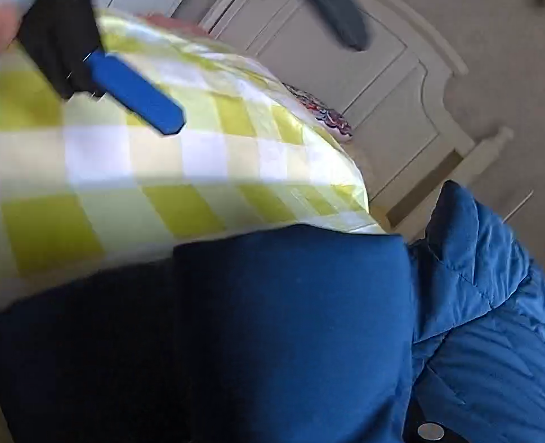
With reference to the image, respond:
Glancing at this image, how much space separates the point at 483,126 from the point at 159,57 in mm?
1154

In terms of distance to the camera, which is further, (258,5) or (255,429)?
(258,5)

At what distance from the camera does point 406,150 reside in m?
1.217

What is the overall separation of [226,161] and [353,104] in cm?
108.7

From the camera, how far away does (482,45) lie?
3.494ft

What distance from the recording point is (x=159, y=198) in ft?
0.931

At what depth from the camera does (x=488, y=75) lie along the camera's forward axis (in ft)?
3.483

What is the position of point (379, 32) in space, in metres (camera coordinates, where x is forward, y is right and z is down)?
(1.248, 0.407, -0.808)

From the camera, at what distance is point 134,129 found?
0.296 metres

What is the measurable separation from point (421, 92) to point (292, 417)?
1356 millimetres

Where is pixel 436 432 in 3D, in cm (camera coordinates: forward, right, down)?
(6.8, 4.0, 5.2)

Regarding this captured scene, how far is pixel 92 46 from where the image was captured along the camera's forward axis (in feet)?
0.500

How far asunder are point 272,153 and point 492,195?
0.998 meters

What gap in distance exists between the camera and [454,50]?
1129mm

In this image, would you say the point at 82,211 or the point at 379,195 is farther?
the point at 379,195

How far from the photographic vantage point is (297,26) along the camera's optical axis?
1.462 meters

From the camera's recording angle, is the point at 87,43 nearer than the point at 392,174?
Yes

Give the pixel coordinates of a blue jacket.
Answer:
(307, 359)
